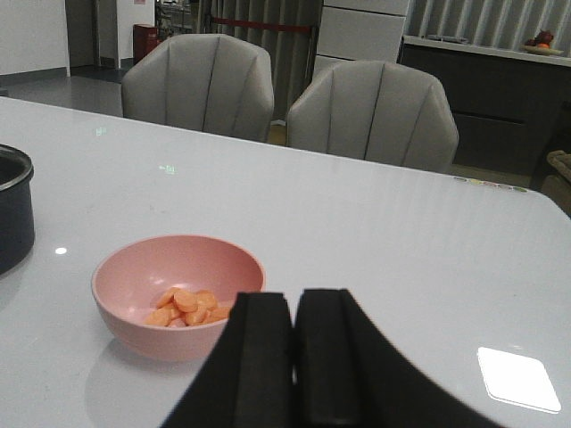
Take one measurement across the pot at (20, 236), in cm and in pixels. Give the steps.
Physical size ≈ 11.8 cm
Opposite edges: (17, 149), (17, 263)
Size in pixels = 263 - 149 = 114 px
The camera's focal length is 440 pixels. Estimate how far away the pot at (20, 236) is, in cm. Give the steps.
Depth = focal length × physical size / size in pixels = 440 × 11.8 / 114 = 45.5 cm
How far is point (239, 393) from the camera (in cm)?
7.4
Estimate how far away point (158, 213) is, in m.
0.573
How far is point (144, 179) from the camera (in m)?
0.670
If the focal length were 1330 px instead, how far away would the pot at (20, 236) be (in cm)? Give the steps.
Depth = focal length × physical size / size in pixels = 1330 × 11.8 / 114 = 137.7 cm
